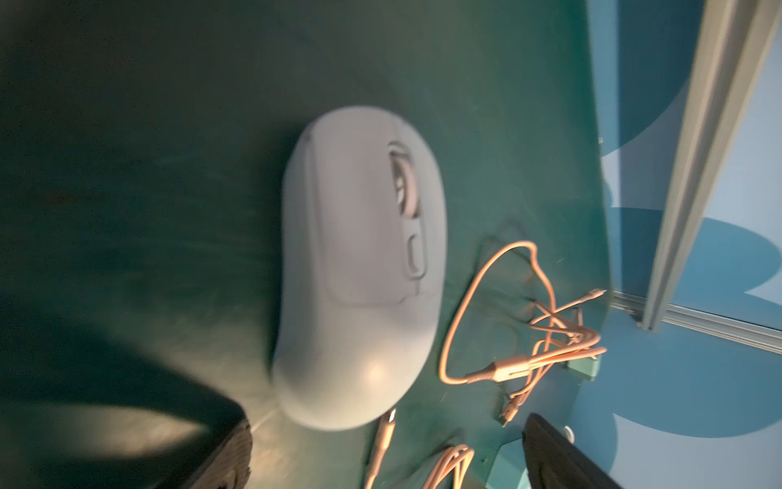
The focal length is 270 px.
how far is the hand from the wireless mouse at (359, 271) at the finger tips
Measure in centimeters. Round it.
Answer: 5 centimeters.
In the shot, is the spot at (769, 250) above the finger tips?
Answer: Yes.
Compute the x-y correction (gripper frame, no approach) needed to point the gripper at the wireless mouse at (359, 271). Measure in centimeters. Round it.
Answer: Left by 1 centimeter, then up by 5 centimeters.
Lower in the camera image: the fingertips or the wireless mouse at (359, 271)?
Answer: In the camera image, the fingertips appear lower than the wireless mouse at (359, 271).
